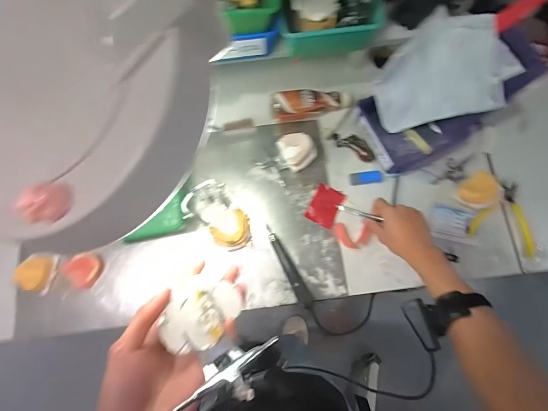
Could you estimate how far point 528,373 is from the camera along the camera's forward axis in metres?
0.327

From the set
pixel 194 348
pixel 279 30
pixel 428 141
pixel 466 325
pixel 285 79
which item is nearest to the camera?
pixel 194 348

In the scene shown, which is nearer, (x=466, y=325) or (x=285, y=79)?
(x=466, y=325)

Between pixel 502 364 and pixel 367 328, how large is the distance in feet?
3.760

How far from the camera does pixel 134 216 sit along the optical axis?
21.2 centimetres

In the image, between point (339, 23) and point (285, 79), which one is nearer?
point (339, 23)

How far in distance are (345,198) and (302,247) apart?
0.129 m

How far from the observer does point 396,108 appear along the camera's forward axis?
62.0 centimetres

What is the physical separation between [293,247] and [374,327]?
3.312 ft

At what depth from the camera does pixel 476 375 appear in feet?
1.209

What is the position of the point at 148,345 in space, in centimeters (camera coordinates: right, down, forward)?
(-10.2, 11.4, 25.1)

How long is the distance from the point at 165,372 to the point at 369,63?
69.4cm

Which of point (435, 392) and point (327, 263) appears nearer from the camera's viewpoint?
point (327, 263)

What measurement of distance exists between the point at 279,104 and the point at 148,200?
45.3 cm

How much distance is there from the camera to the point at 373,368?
3.849ft

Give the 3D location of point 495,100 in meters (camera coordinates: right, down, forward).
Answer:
(0.376, -0.178, 0.523)

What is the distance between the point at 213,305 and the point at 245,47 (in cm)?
40.5

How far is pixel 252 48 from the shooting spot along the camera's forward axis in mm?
500

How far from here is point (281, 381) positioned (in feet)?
1.577

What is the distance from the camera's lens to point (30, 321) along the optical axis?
555 mm

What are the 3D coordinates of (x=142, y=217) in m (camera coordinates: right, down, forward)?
(-0.092, 0.008, 0.216)

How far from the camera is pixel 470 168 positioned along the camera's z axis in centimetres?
61.0

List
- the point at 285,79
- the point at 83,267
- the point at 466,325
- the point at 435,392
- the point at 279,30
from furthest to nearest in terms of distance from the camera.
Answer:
the point at 435,392 > the point at 285,79 > the point at 83,267 > the point at 279,30 > the point at 466,325
